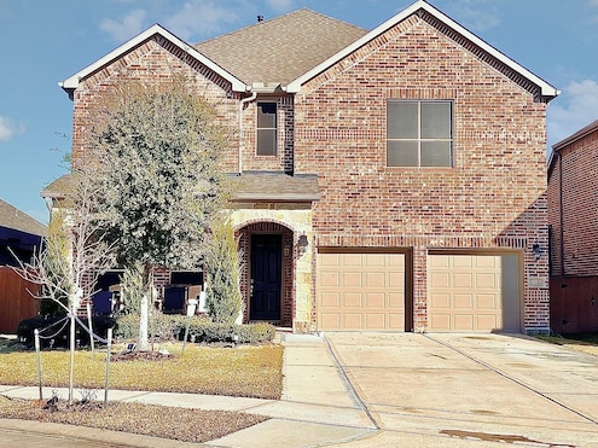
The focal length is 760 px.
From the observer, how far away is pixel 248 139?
21.5 meters

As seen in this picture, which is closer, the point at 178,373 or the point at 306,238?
the point at 178,373

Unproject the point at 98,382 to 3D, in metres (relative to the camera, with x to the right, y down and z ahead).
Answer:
(-2.99, 2.36, 11.41)

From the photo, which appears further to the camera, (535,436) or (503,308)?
(503,308)

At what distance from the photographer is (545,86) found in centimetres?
2092

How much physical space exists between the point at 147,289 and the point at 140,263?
0.51 meters

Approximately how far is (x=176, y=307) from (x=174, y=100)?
7199mm

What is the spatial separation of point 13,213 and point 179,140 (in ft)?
54.8

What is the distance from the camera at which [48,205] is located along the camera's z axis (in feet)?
63.3

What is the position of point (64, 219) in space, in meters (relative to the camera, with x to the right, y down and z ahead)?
(-5.00, -0.11, 16.25)

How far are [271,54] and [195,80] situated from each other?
4104mm

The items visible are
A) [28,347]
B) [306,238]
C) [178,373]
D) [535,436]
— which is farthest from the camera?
[306,238]

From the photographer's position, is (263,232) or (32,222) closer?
(263,232)

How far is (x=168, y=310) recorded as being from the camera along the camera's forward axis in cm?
2031

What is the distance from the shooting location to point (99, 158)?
14527 mm

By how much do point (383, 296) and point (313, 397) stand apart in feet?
35.0

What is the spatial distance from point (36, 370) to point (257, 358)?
411cm

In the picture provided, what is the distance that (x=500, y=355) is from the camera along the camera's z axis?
640 inches

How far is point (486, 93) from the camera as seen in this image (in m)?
21.2

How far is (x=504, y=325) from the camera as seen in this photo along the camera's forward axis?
2115 centimetres

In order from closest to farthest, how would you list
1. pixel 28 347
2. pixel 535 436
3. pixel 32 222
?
pixel 535 436 < pixel 28 347 < pixel 32 222

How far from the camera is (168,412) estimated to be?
30.4 ft

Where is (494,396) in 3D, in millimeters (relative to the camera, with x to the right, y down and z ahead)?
(2849, 2513, 11146)
